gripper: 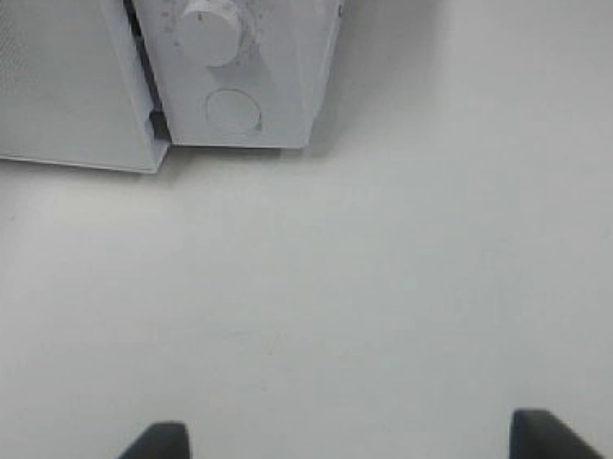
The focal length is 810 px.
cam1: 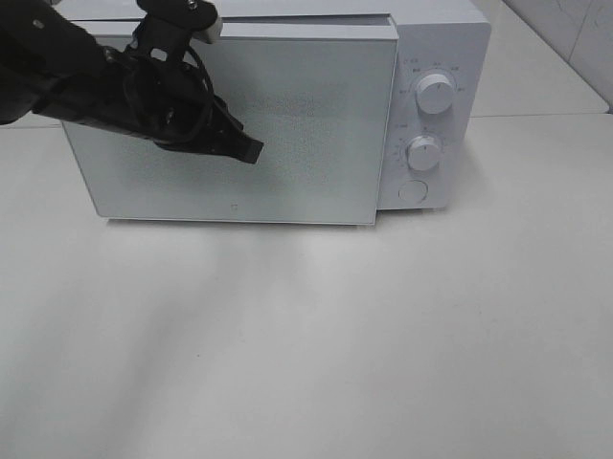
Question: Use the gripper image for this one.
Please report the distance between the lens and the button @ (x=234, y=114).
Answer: The camera is 19.6 in from the button @ (x=234, y=114).

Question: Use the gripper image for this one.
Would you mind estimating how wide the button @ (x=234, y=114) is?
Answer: Maybe 1.3 in.

